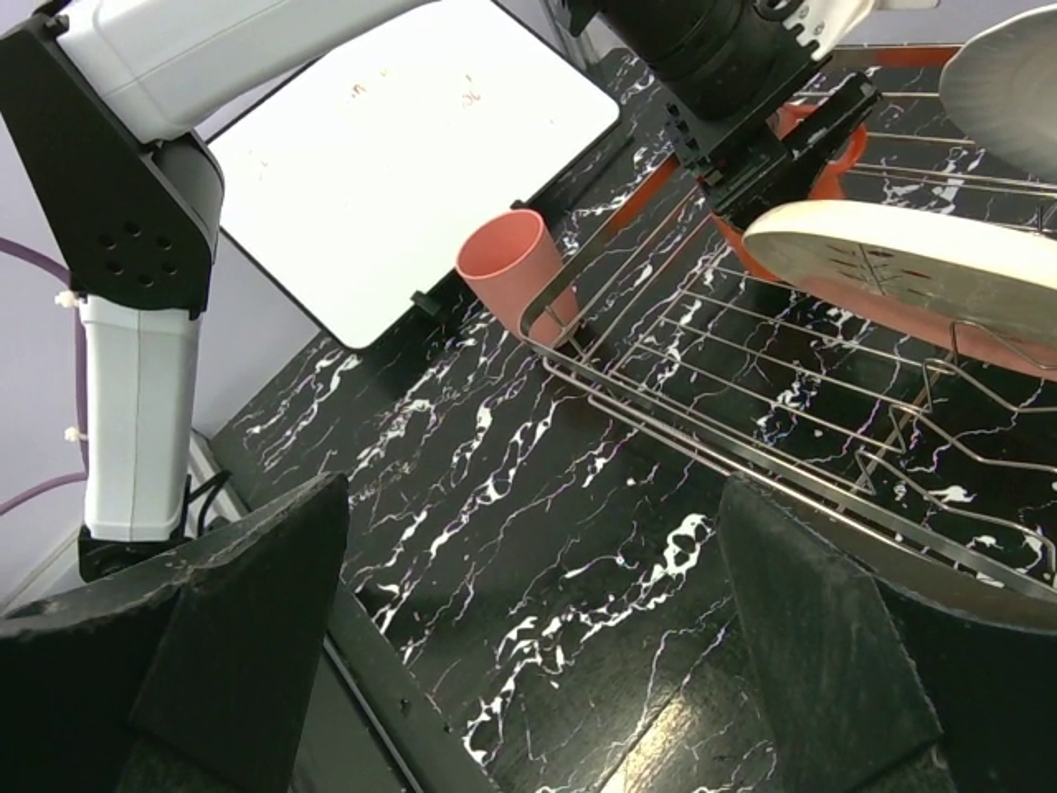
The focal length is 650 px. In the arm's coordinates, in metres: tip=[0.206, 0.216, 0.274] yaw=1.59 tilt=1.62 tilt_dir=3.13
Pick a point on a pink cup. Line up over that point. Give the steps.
Pink cup: at (517, 273)
Going straight down, the gripper lands at: (761, 763)
Gap right in the image ~ -0.082 m
Gap up in the image ~ 0.321 m
Image right, in the arm's axes = (cos(yaw), sin(yaw)) = (cos(1.59), sin(1.59)) = (-0.019, 1.000)
Image up, in the arm's axes = (-sin(yaw), cos(yaw)) = (-1.000, -0.019)
Move = gap right * image right + gap up * image up = -0.082 * (-0.019, 1.000) + 0.321 * (-1.000, -0.019) = (-0.319, -0.088) m
Goal = tip + move = (0.206, 0.216) + (-0.319, -0.088) = (-0.113, 0.128) m
Length of the move = sqrt((-0.319)**2 + (-0.088)**2) = 0.331 m
Already lined up (within 0.02 m)? 0.331 >= 0.02, so no
